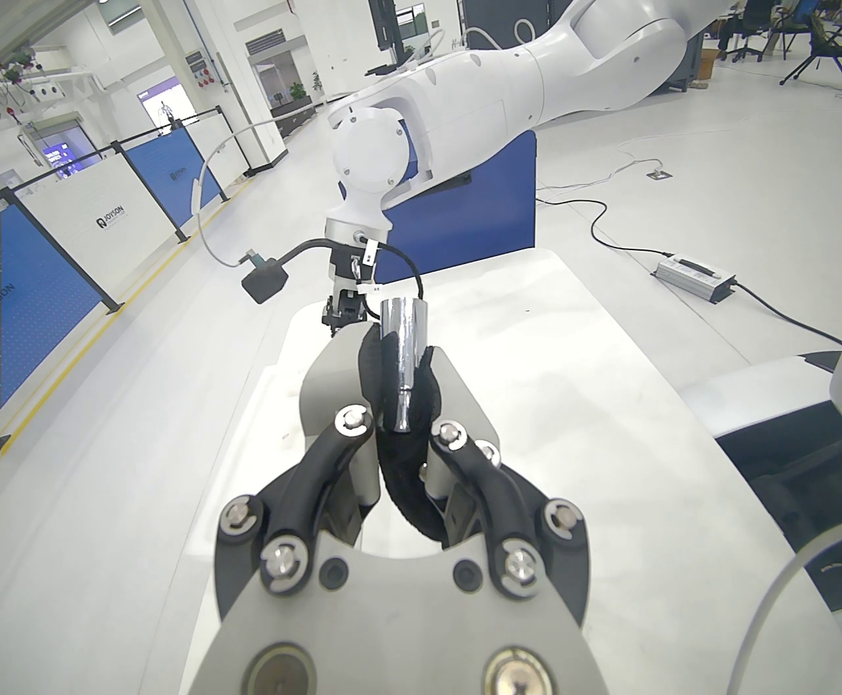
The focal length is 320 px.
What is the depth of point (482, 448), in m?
0.089
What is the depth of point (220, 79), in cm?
455.6
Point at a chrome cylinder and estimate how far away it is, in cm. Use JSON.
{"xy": [402, 317], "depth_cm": 12.9}
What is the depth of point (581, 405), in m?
0.393
